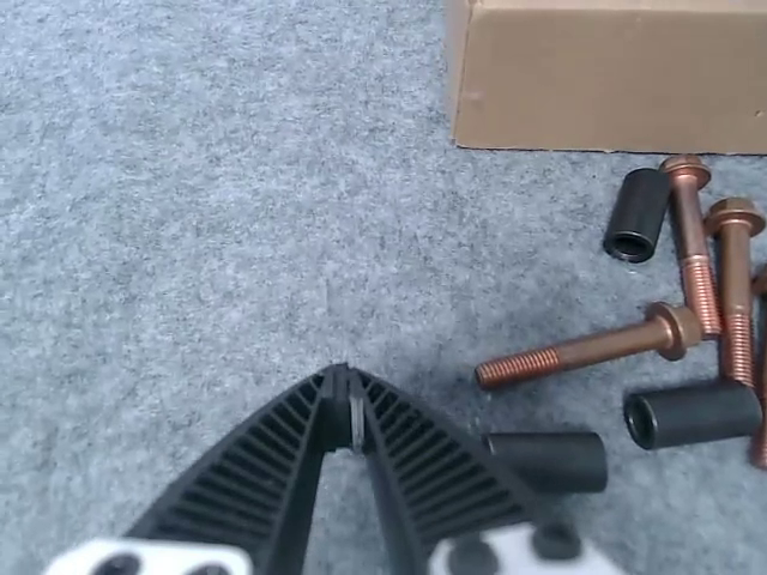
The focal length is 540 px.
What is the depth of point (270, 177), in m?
0.233
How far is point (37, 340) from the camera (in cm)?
19.6
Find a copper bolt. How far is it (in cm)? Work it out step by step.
Location: (669, 330)
Edges: (508, 356), (700, 326)
Size in the image = √((700 − 508)² + (356 − 326)²) = 194 px
True size ≈ 6.3 cm
Distance = focal length × true size ÷ size in the image = 540 × 6.3 ÷ 194 = 17.5 cm
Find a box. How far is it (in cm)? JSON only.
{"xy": [553, 74], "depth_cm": 20.3}
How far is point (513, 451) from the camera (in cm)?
15.9
